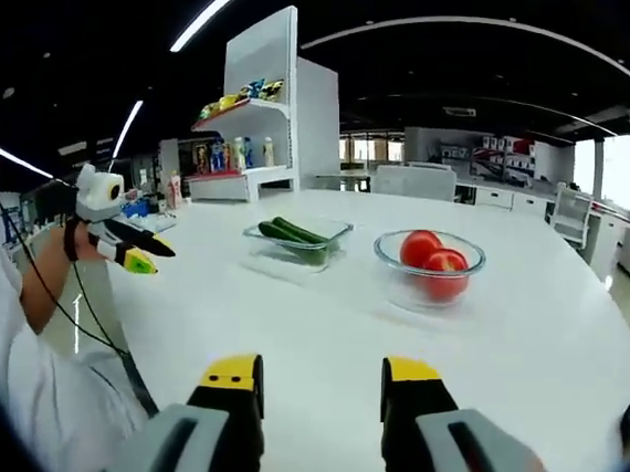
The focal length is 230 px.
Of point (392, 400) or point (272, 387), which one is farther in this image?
point (272, 387)

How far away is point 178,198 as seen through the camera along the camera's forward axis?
1.224 meters

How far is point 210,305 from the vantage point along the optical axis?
0.308 meters

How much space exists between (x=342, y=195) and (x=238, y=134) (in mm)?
871

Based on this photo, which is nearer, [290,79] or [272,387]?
[272,387]

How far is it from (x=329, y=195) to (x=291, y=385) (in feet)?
3.512

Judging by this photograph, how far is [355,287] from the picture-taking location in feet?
1.107

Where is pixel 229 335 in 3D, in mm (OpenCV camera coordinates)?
(-105, 119, 249)

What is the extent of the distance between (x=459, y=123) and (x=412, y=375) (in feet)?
21.682

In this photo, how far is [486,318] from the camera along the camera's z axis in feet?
0.743

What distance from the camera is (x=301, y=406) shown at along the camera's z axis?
15.9cm

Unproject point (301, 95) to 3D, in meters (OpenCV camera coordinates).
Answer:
(-0.200, -1.850, 2.653)

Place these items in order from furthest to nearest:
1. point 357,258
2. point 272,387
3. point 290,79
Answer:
point 290,79, point 357,258, point 272,387

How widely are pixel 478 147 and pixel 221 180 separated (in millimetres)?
6175

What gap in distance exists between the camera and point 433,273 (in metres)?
0.236

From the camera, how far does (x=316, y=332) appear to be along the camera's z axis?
0.253 m

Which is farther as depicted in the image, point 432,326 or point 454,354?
point 432,326

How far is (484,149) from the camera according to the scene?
14.852ft

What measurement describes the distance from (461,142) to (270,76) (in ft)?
18.545

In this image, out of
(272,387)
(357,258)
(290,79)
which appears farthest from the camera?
(290,79)

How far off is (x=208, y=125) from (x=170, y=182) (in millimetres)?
457

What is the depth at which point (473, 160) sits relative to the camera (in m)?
4.803

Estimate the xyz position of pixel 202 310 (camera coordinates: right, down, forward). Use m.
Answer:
(-0.165, 0.106, 0.298)
